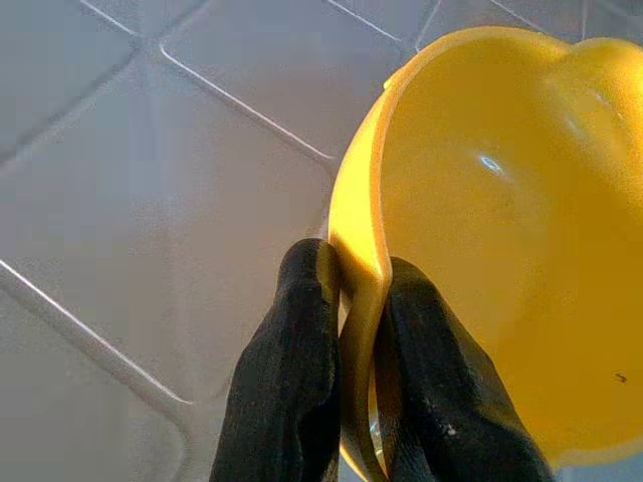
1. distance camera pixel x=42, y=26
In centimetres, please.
Somewhere near 16.7 centimetres.
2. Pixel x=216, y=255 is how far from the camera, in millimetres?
It's about 132 millimetres away.
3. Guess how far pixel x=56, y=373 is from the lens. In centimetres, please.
Estimated at 10.5 centimetres.
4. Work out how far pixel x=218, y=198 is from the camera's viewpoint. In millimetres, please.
144 millimetres.
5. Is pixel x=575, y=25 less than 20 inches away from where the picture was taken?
yes
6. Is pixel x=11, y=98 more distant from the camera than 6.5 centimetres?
yes
